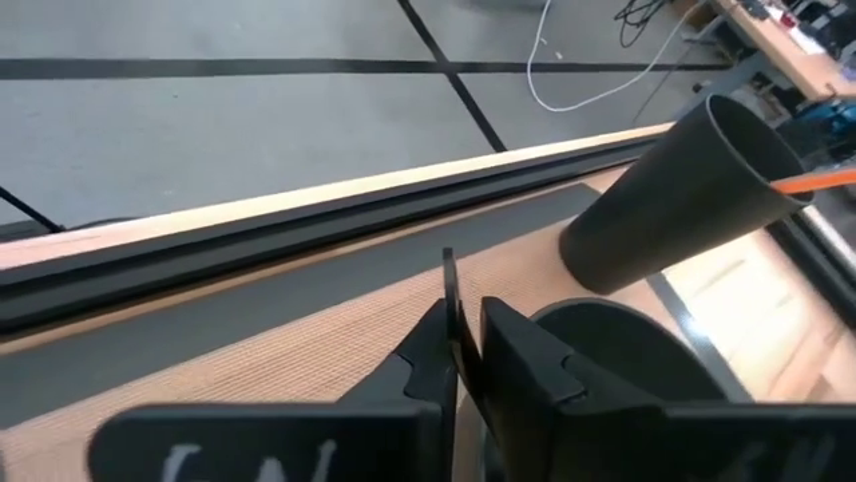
<question>Once the photo is flipped top to bottom, which side of the frame holds the dark cup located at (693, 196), right or left?
1. left 2. right</question>
<answer>2. right</answer>
<question>After spinning the image half a turn, is the dark cup on the right-hand side?
1. no 2. yes</question>
<answer>1. no</answer>
